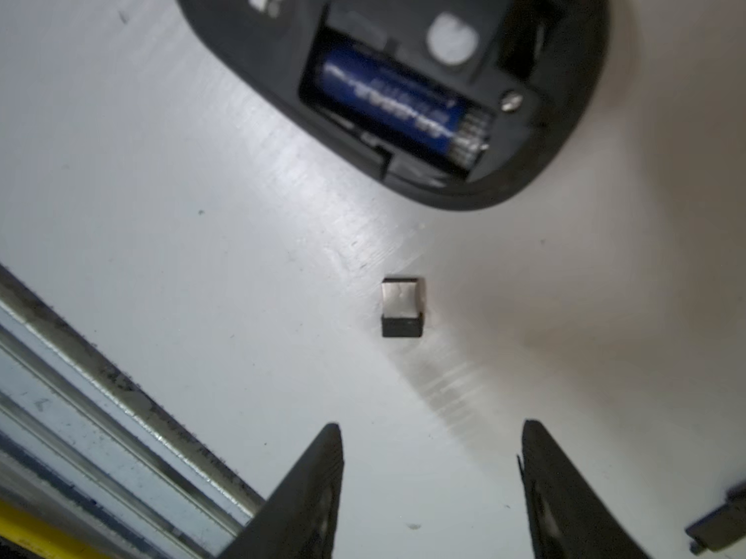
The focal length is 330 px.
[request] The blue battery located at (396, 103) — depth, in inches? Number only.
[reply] 3.1
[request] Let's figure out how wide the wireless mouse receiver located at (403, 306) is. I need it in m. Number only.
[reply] 0.015
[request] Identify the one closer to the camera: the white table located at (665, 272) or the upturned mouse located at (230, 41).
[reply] upturned mouse
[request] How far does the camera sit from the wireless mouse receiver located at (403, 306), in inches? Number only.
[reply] 4.4
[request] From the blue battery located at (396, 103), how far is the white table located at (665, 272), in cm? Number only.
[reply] 9.8
